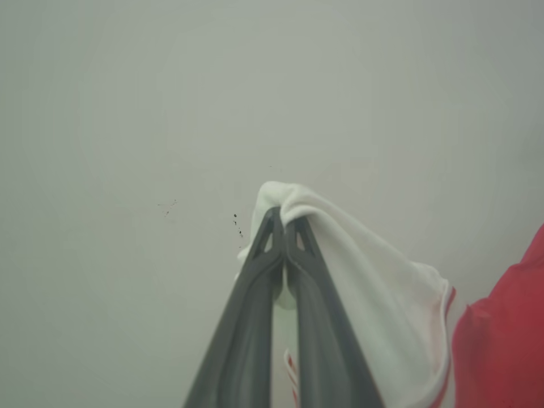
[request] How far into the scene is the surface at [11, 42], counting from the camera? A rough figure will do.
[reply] 478 mm
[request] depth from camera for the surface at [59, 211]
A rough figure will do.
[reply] 440 mm
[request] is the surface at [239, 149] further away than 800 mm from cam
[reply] No
